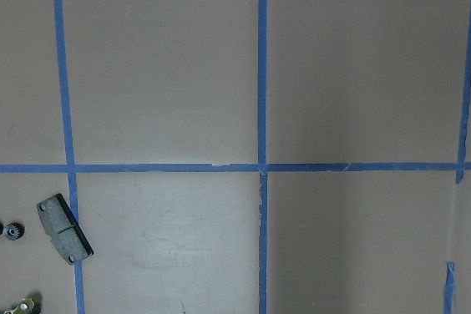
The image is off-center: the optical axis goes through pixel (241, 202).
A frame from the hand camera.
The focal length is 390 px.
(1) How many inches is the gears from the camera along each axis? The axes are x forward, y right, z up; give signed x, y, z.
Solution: (19.6, -12.2, -1.4)
